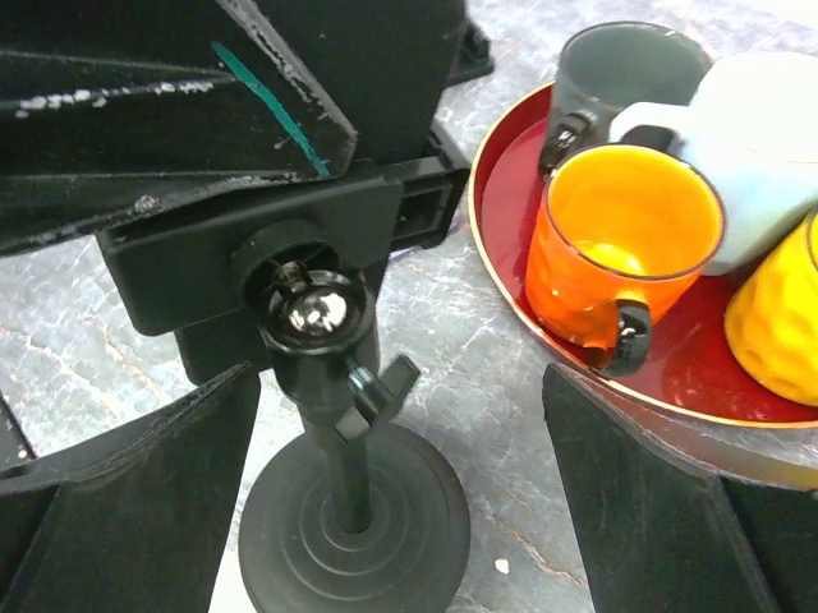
Of left or right, which half of the picture lacks the orange cup?
left
Would the test x < width / 2 evaluate to true for the orange cup?
no
